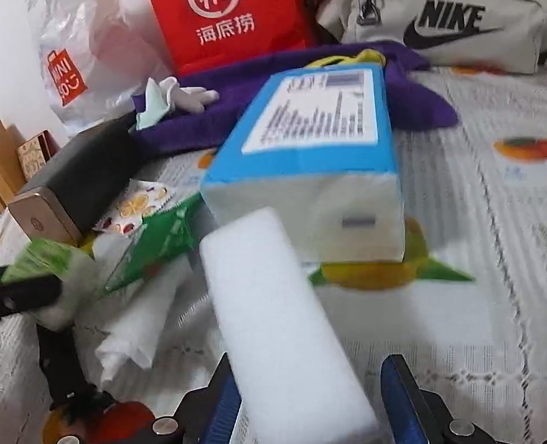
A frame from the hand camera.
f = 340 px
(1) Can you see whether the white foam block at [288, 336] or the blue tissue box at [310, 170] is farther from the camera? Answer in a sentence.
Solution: I think the blue tissue box.
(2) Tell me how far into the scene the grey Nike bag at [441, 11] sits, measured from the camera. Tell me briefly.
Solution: Roughly 33.9 cm from the viewpoint.
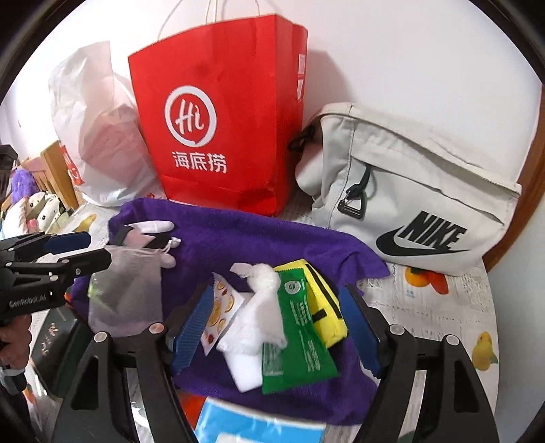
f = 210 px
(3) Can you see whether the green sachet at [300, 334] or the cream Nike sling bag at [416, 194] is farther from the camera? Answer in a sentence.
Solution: I think the cream Nike sling bag.
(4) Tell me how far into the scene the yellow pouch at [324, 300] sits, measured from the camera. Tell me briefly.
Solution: Roughly 18.9 cm from the viewpoint.
